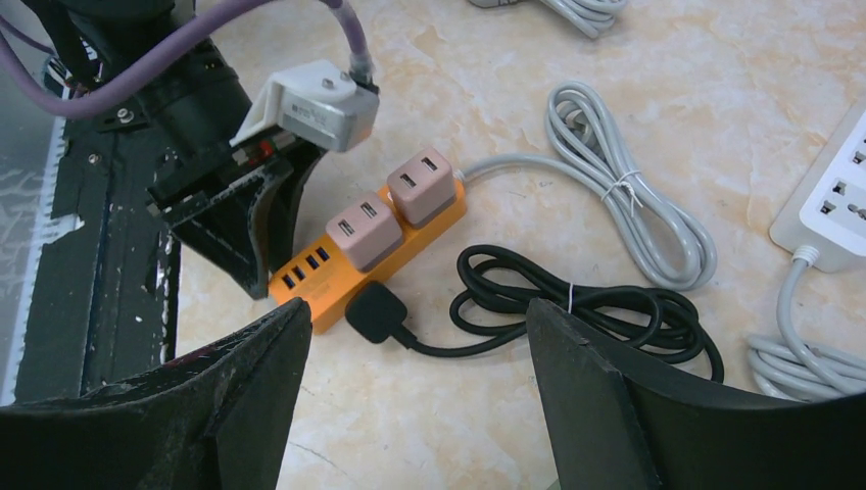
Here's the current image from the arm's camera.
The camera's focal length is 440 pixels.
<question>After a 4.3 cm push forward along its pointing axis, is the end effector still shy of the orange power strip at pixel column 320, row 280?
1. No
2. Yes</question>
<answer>2</answer>
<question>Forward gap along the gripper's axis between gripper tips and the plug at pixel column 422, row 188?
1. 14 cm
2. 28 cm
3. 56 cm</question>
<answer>1</answer>
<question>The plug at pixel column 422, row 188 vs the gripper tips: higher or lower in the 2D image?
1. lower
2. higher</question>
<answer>2</answer>
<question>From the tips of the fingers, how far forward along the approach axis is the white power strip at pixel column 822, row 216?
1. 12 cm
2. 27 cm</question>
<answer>1</answer>
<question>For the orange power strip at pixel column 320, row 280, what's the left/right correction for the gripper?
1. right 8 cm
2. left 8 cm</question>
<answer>2</answer>
